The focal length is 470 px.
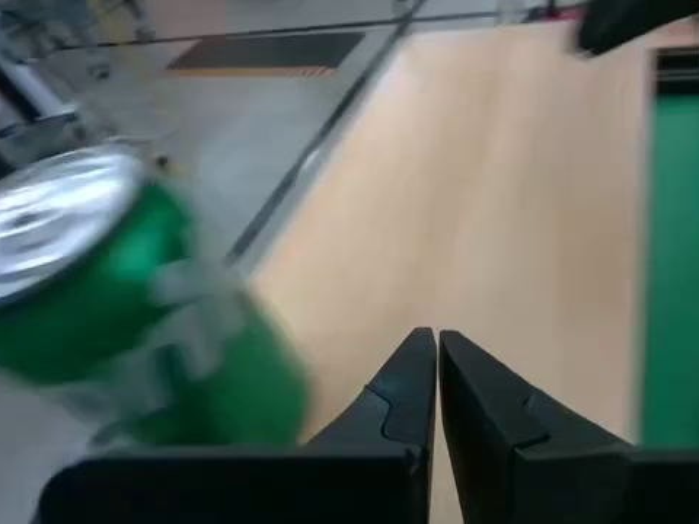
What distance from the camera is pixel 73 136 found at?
115.74 inches

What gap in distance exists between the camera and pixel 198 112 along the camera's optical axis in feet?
8.977

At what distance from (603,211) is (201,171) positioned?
2297 mm

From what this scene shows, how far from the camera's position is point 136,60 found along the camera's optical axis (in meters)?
3.530

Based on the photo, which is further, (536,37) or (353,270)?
(536,37)

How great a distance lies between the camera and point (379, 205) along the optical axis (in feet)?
0.915

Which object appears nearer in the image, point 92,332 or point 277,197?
point 92,332

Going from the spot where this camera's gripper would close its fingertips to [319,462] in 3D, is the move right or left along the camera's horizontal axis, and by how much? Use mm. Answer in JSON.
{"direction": "left", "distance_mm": 22}

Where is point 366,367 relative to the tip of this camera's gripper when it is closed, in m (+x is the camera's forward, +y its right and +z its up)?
(0.102, -0.012, -0.027)

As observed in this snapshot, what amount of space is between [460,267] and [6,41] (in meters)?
3.241

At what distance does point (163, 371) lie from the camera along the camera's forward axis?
138mm

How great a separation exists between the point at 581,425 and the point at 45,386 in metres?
0.129

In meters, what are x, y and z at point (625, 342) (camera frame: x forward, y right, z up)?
(0.179, 0.111, -0.033)

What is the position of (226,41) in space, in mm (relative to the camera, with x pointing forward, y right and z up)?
(3288, -826, 1497)

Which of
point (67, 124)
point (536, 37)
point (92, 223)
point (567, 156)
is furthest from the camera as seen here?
point (67, 124)

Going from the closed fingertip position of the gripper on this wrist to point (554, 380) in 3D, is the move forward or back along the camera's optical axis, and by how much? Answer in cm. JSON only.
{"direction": "forward", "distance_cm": 7.1}

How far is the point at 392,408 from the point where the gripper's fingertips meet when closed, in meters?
0.043

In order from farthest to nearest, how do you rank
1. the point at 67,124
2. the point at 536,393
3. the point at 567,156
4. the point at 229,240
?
the point at 67,124 > the point at 229,240 > the point at 567,156 > the point at 536,393

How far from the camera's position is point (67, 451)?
1.502m

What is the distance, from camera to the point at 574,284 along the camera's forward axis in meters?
0.204

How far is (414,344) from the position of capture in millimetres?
95

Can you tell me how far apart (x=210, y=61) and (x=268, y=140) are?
1183mm

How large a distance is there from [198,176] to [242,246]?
62.8 cm

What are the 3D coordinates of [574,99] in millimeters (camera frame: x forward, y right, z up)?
(288, 143, 103)

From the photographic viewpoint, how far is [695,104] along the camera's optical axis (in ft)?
1.498

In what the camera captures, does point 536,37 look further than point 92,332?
Yes

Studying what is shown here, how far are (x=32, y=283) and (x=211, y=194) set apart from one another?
84.77 inches
